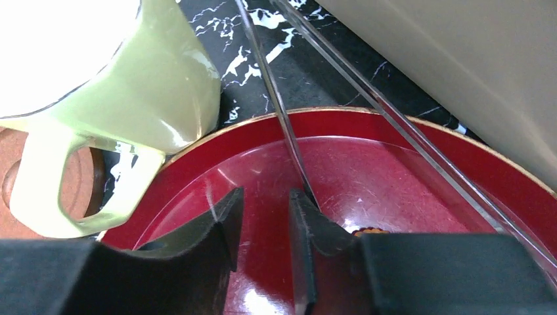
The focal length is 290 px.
The axial distance from the jaws to the smooth round brown saucer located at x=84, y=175 is 34 mm.
The distance between the camera and the pale-yellow mug comes out to 106 mm.
The sideways correction needed to align the end effector with the pale-yellow mug is 45 mm to the left.
Measured sideways from the fingers, the position of the smooth round brown saucer is 123 mm to the left.
